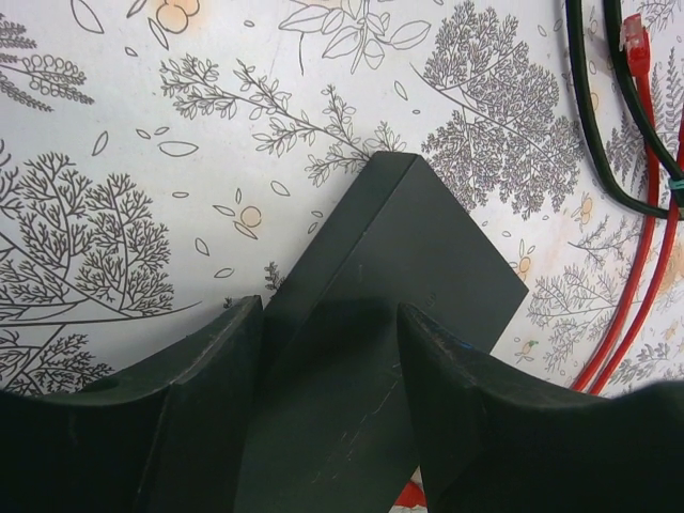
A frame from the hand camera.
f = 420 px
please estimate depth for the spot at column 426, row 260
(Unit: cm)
about 15.7 cm
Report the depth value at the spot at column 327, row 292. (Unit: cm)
about 14.0 cm
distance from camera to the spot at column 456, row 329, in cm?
about 17.6 cm
